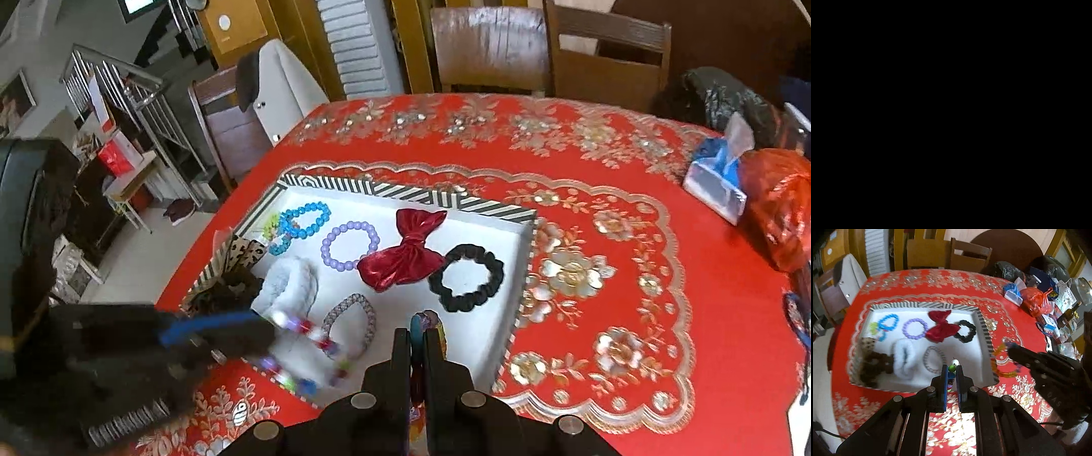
i need the depth for the red bow at (942, 329)
A rough figure will do. Don't use digits. ten inches
What's the as-the-crow-flies distance from the red plastic bag at (1038, 302) to the white fluffy scrunchie at (904, 358)? A rough figure will do. Don't use digits. twenty-four inches
Hey, which is nearer the camera, the striped-rim white tray at (984, 329) or the red plastic bag at (1038, 302)? the striped-rim white tray
Measure how far the red bow at (942, 329) and the point at (889, 360) are from each other. A rough figure will do. Don't use digits. six inches
how far is the black scrunchie at (966, 332) from the striped-rim white tray at (984, 329) in real life
A rough figure will do. Don't use digits. two inches
does the white fluffy scrunchie at (904, 358) exceed 5 inches in distance from the camera
Write 1 for yes and 0 for no. 1
